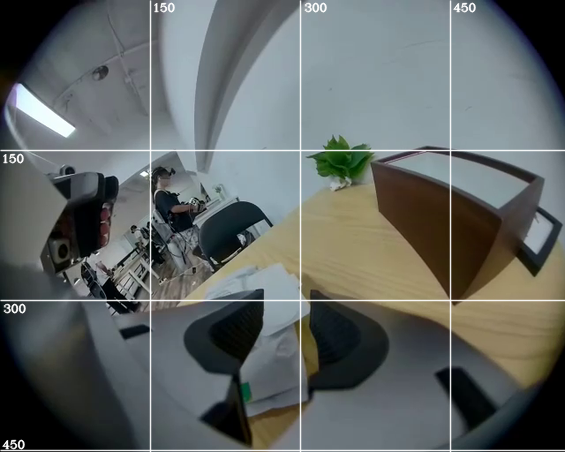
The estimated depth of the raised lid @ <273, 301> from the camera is 131 mm.
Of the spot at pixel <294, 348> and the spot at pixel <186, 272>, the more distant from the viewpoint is the spot at pixel <186, 272>.
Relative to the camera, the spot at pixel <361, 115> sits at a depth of 261 mm.
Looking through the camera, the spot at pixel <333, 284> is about 161 mm away.
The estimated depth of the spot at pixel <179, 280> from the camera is 2025 mm.
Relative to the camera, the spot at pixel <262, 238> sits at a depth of 366 mm.
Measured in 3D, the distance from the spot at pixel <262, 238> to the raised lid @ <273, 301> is 244 mm.
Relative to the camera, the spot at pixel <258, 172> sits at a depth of 848 mm.
